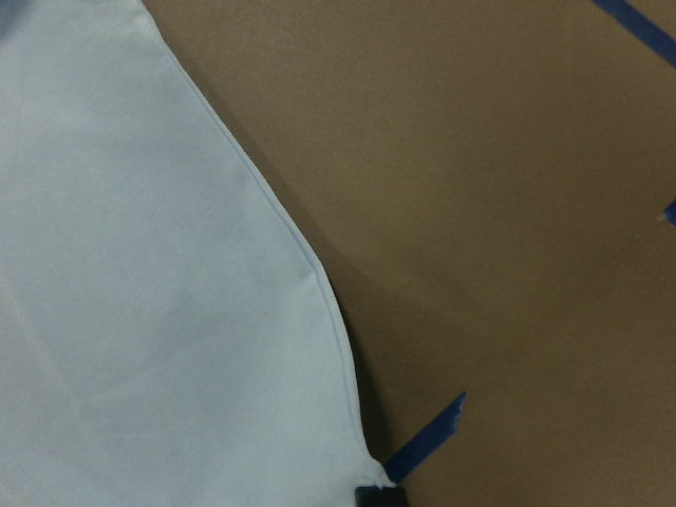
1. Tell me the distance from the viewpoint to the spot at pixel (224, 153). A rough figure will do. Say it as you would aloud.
ten inches
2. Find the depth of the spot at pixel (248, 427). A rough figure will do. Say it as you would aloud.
nine inches
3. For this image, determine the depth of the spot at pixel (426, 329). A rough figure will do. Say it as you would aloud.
nine inches
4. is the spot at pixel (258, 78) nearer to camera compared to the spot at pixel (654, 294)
no
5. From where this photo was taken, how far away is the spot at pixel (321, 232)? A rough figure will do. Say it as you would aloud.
ten inches
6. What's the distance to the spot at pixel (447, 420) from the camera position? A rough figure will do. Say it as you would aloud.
nine inches
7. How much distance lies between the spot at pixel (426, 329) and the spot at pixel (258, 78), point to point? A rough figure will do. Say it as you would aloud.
six inches
